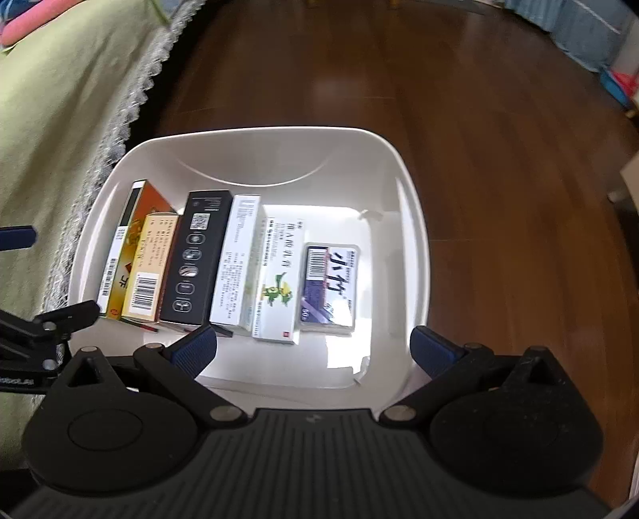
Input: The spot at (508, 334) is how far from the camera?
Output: 0.456 metres
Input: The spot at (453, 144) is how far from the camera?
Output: 0.622 metres
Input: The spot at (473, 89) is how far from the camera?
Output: 0.713 metres
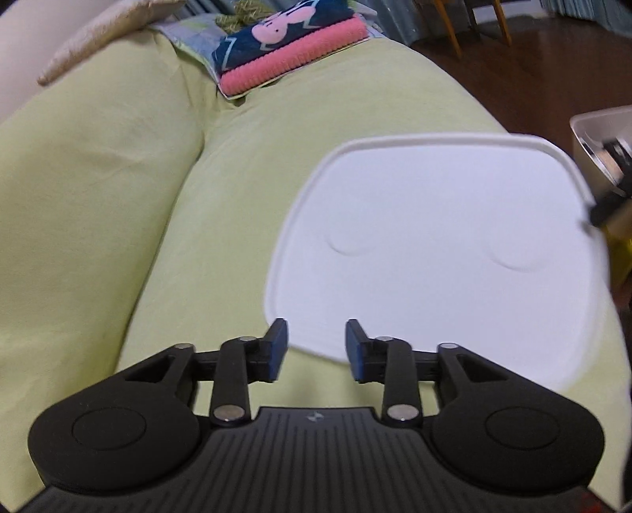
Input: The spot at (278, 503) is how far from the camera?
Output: 0.036 metres
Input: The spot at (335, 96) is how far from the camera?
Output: 0.470 metres
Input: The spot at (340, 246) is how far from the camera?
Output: 0.263 metres
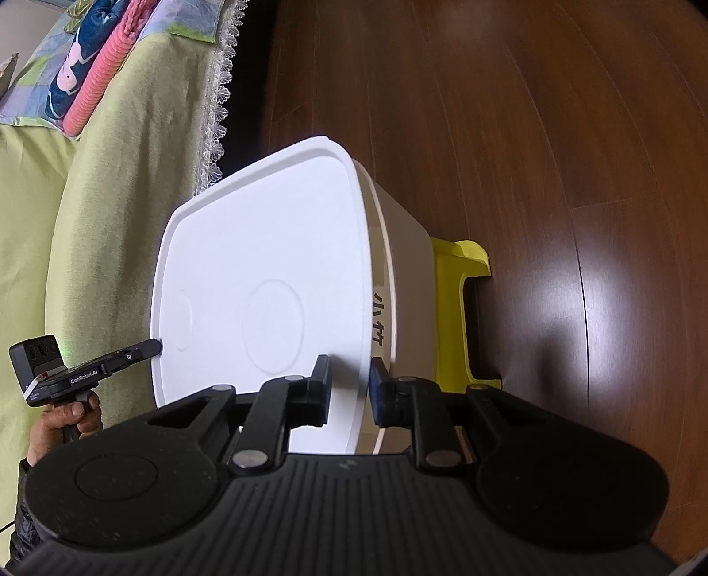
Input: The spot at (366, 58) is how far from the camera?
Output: 0.592 metres
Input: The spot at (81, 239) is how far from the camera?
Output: 0.395 metres
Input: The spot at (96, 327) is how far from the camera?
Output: 0.403 metres
